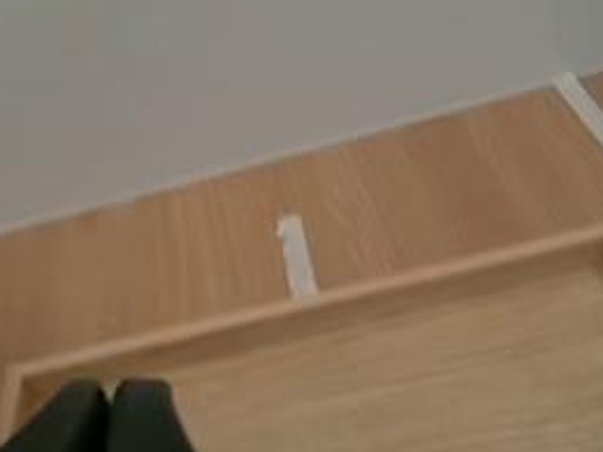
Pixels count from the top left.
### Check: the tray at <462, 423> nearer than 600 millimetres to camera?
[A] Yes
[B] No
A

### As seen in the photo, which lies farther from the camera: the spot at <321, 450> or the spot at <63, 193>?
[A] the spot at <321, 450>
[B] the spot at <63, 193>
B

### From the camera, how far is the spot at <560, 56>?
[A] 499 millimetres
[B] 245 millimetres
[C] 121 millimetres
A

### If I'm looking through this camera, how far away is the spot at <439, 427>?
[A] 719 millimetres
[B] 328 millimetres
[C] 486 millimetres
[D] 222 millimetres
B

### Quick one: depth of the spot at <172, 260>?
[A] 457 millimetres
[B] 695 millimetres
A

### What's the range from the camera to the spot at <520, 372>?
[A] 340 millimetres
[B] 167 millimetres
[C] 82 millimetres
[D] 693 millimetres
A

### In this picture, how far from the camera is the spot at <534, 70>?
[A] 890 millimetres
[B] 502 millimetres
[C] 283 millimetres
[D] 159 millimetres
B

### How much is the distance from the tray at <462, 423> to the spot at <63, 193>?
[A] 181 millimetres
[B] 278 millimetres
B

